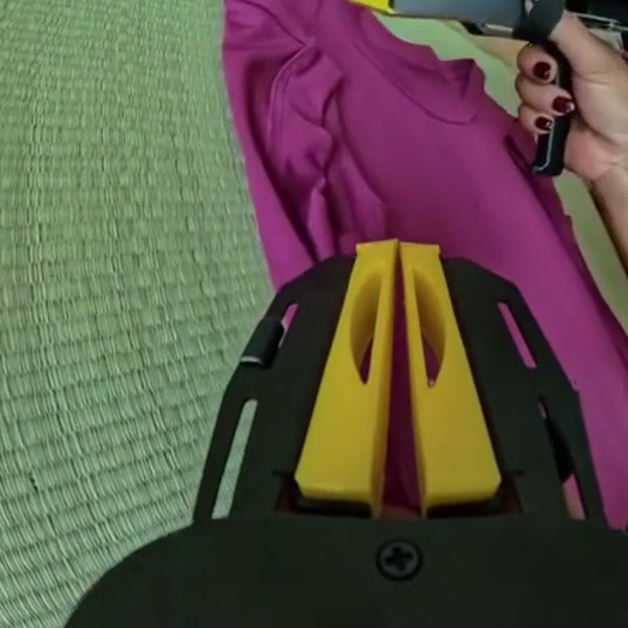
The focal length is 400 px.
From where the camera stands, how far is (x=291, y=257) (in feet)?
0.807

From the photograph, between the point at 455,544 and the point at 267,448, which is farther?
the point at 267,448

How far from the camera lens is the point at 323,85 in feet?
1.079

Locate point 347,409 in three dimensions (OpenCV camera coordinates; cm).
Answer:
(0.6, 1.9, 7.8)

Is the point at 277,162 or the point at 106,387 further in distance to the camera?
the point at 277,162

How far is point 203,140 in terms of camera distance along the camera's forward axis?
0.818 ft

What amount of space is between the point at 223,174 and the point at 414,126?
0.905 ft

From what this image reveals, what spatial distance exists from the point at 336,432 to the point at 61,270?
0.560 feet

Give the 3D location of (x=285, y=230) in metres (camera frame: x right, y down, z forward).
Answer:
(-0.019, -0.052, 0.249)

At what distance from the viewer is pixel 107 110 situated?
21.2cm

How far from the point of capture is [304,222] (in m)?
0.265

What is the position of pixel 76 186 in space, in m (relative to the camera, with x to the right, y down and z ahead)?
(-0.132, -0.063, 0.192)

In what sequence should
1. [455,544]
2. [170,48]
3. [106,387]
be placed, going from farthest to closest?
[170,48], [106,387], [455,544]

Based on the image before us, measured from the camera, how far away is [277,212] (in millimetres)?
252

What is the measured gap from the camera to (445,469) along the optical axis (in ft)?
0.218

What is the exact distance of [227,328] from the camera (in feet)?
0.731

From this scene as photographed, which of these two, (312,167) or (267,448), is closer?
(267,448)

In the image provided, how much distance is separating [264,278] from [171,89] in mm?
149

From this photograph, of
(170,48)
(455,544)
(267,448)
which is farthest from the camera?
(170,48)

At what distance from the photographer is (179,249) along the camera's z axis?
220mm

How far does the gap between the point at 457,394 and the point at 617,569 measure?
0.147ft

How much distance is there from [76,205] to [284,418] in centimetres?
18.1

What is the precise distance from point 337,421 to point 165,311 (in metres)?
0.154
